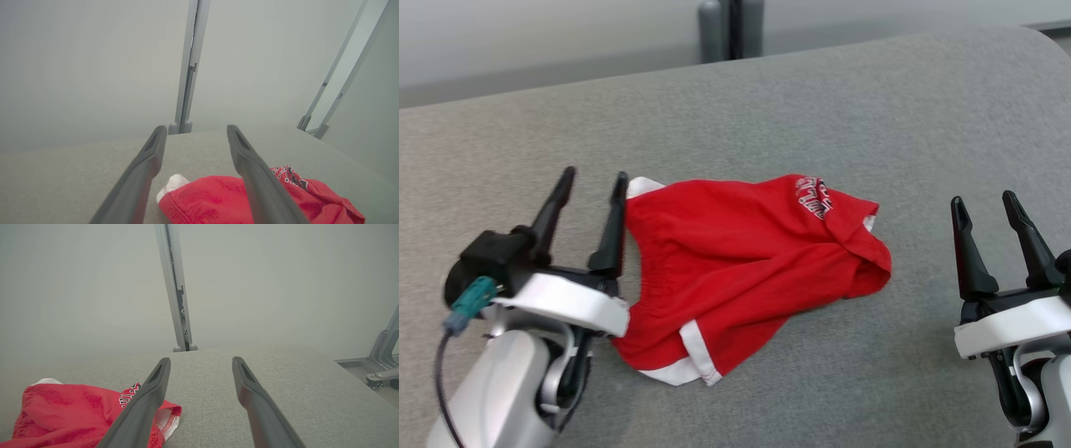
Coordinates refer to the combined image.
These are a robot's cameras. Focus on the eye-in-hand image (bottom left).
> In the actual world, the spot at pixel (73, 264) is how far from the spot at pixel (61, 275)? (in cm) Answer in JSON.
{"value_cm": 7.2}
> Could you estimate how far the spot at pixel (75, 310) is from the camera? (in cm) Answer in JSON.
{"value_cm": 62.7}
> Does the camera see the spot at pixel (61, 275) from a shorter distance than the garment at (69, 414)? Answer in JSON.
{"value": false}
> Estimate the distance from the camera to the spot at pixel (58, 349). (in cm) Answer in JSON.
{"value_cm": 70.0}
